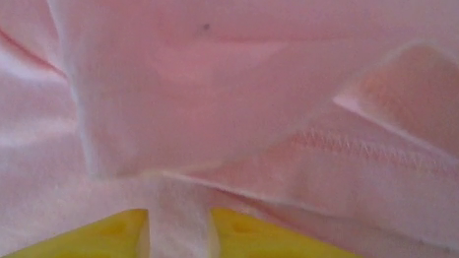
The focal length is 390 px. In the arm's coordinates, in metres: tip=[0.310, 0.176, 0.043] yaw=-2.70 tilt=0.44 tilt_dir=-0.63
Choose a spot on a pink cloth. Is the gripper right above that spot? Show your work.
Pink cloth: pixel (104, 31)
Where the gripper would land: (189, 205)
Gap right in the image ≈ -0.021 m
Gap up in the image ≈ 0.049 m
Image right, in the arm's axes = (cos(yaw), sin(yaw)) = (cos(-2.70), sin(-2.70)) = (-0.904, -0.427)
Image up, in the arm's axes = (-sin(yaw), cos(yaw)) = (0.427, -0.904)
Move = gap right × image right + gap up × image up = -0.021 × (-0.904, -0.427) + 0.049 × (0.427, -0.904) = (0.040, -0.035) m
New position = tip + move = (0.310, 0.176) + (0.040, -0.035) = (0.350, 0.141) m
Length of the move = √(0.040² + (-0.035)²) = 0.053 m
Lined up (within 0.02 m)? 0.053 ≥ 0.02, so no
